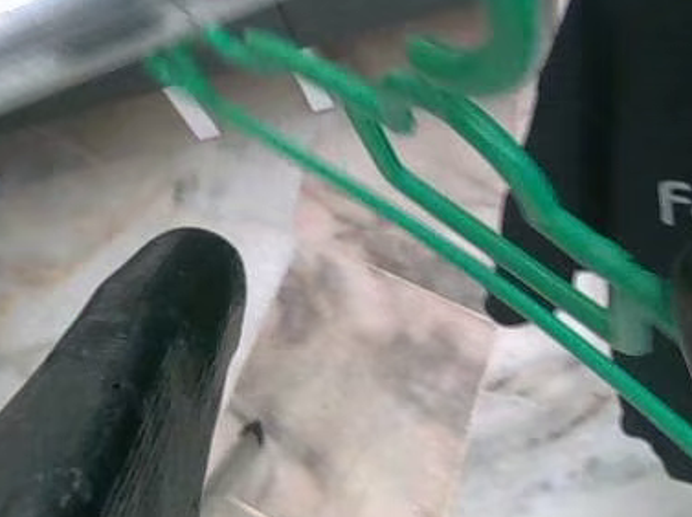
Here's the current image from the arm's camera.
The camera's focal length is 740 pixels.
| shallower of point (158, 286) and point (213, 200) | point (158, 286) |
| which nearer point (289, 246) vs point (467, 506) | point (467, 506) |
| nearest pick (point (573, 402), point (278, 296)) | point (573, 402) |
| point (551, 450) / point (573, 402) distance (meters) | 0.062 |
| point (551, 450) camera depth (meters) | 0.817 |
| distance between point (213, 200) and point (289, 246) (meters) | 0.161 |
